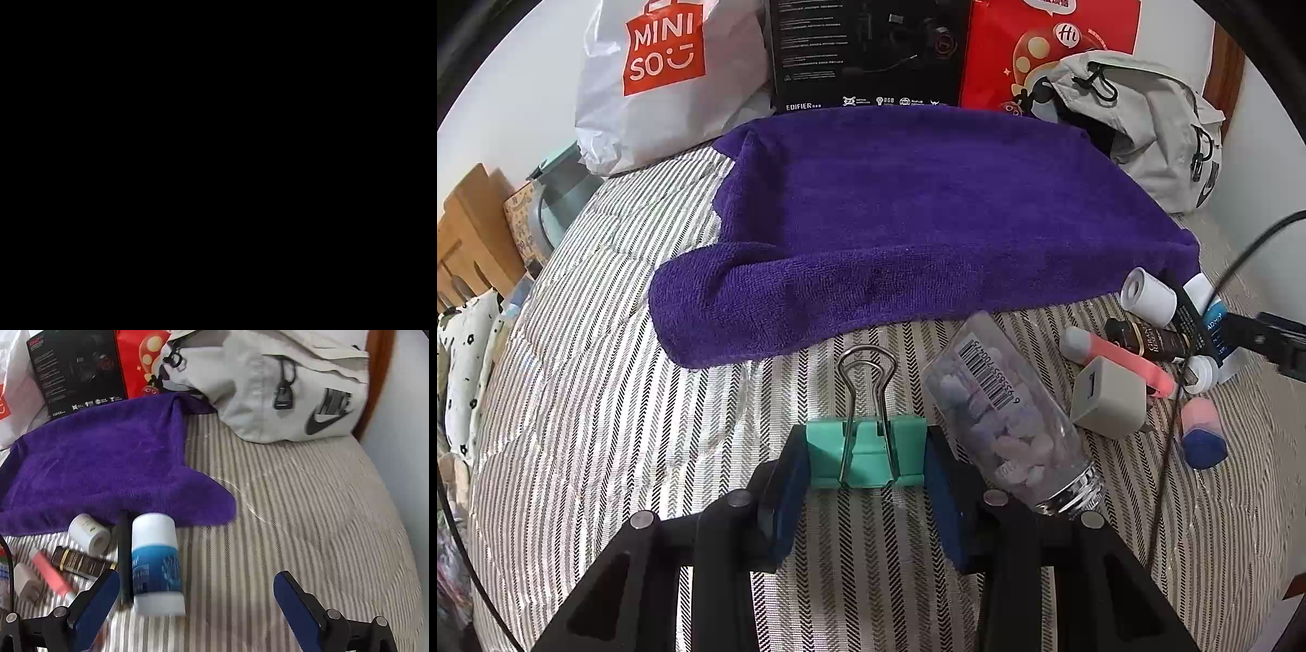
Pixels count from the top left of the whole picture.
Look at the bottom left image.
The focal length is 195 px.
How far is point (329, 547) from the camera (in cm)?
16.2
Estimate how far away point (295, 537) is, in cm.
16.9
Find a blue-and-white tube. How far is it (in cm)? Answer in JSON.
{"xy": [158, 567], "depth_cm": 12.4}
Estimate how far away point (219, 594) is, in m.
0.14
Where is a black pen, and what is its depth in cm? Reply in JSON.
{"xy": [124, 555], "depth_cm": 14.5}
